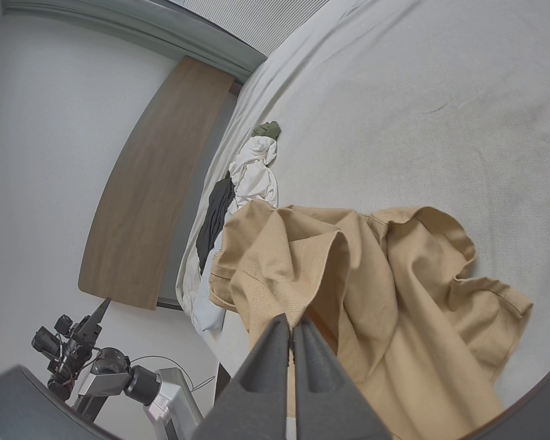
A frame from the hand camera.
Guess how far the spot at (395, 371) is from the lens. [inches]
It's roughly 4.6in from the lens.
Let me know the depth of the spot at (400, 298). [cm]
Approximately 13.4cm.
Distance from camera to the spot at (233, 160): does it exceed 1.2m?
no
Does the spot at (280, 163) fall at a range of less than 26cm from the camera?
no
